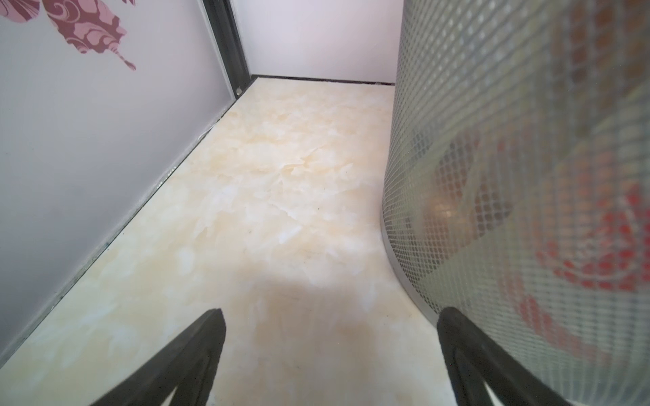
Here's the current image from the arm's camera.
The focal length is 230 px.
Input: Is it more than 10 cm from the camera to the surface at <275, 130>?
Output: yep
Input: What distance separates the surface at <242, 97> from the camera in cm? Tell me briefly.
Output: Estimated at 36.5 cm.
Input: Quick one: depth of the surface at <62, 352> in cm? Tell me briefly.
Output: Roughly 15.1 cm.
Input: I want to know how far the surface at <355, 39> is from the camera. Report lengths in cm. Tell me briefly.
Output: 37.6 cm or so.
Input: What's the distance from my viewpoint to the surface at <152, 393> in cm? Answer in a sentence.
Output: It's 6.1 cm away.
Input: Can you measure the surface at <62, 352> to the surface at <260, 184> in cm? Tell me briefly.
Output: Best guess: 17.6 cm.
